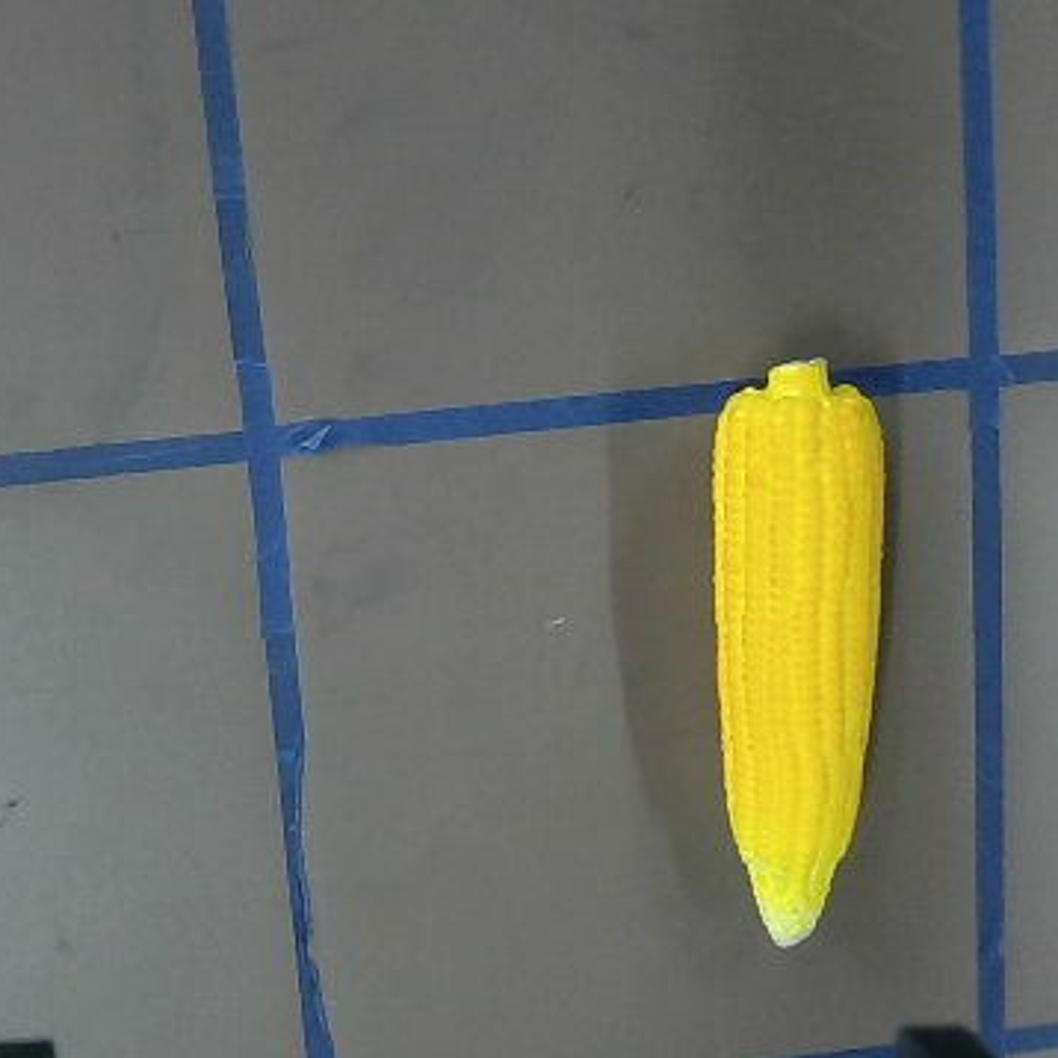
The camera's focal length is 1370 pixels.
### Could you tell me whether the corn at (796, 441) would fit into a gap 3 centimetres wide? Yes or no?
No.

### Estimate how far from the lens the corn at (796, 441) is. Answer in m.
0.406 metres.

